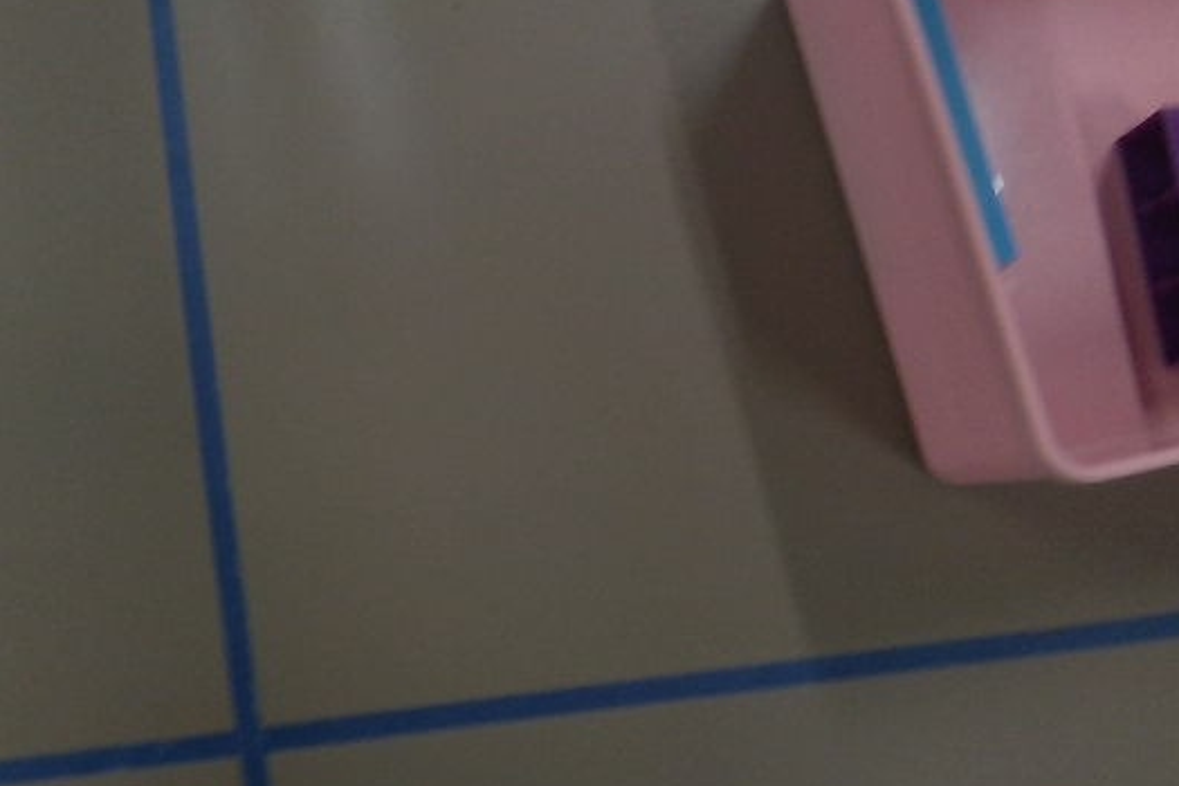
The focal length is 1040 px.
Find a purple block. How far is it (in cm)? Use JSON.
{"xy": [1166, 153], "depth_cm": 38.6}
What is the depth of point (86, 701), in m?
0.396
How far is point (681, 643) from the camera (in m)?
0.398
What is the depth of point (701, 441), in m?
0.405
